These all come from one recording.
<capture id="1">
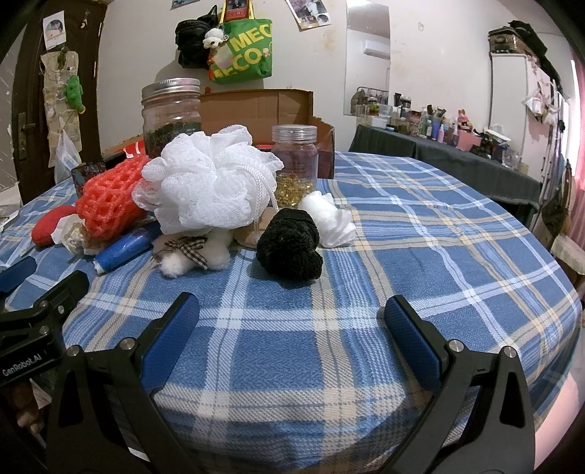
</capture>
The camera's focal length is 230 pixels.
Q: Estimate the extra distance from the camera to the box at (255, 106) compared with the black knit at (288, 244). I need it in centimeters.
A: 34
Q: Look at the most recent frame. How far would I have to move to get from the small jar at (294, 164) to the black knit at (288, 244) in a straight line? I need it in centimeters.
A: 10
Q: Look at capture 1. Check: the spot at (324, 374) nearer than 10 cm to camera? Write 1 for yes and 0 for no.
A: 1
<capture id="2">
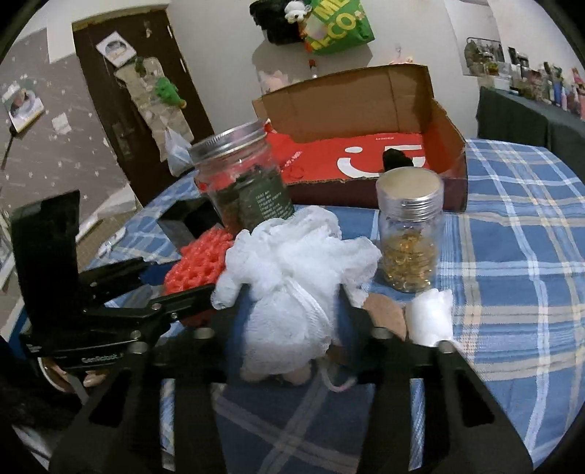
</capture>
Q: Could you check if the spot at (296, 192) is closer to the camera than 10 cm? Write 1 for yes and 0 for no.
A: 0
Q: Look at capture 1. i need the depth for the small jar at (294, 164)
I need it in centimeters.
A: 19
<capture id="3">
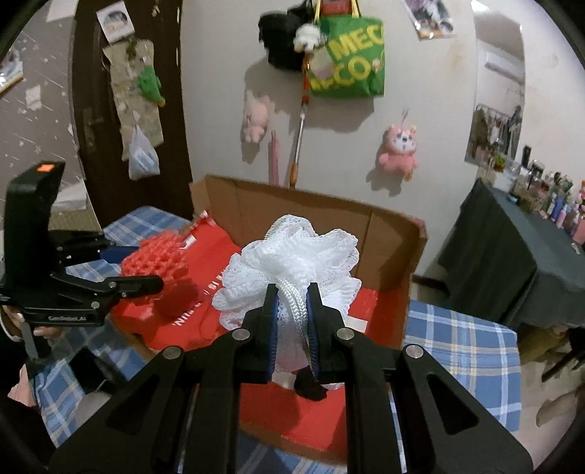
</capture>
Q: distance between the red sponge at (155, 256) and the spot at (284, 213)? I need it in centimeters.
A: 21
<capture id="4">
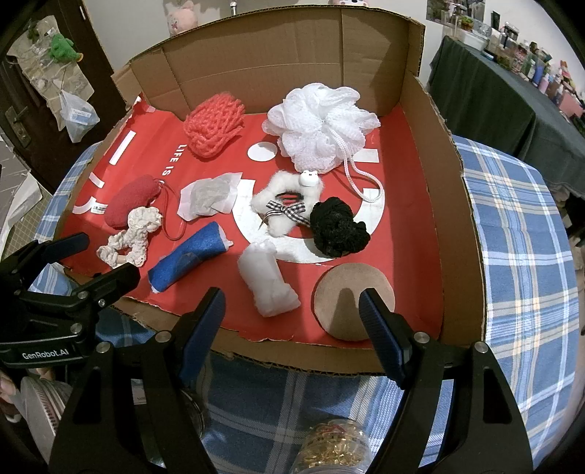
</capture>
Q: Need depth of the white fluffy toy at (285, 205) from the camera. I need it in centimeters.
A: 18
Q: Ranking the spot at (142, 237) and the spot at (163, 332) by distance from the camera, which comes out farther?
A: spot at (142, 237)
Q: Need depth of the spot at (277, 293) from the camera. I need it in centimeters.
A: 13
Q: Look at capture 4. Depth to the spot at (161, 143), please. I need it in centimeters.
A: 26
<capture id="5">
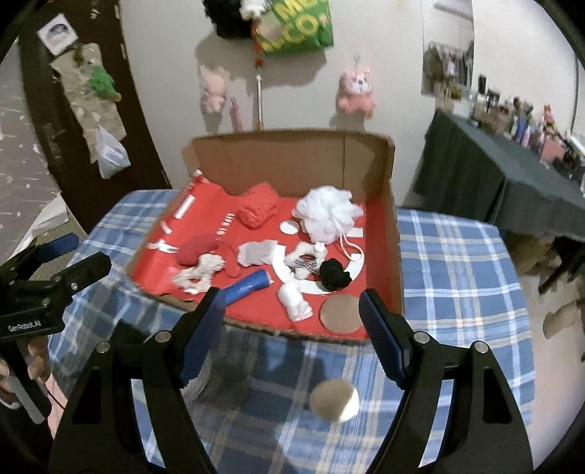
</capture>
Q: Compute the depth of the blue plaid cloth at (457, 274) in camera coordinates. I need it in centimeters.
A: 27
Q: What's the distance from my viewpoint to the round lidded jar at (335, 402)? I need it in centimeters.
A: 13
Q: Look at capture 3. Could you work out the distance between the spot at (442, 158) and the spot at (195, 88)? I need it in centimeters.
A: 154
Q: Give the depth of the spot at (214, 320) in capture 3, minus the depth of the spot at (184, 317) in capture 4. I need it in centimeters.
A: 20
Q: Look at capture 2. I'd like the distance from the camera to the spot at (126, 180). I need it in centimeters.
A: 102
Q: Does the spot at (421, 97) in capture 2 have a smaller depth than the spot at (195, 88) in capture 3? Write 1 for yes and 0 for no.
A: 1
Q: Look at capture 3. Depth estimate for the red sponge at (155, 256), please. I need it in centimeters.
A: 17
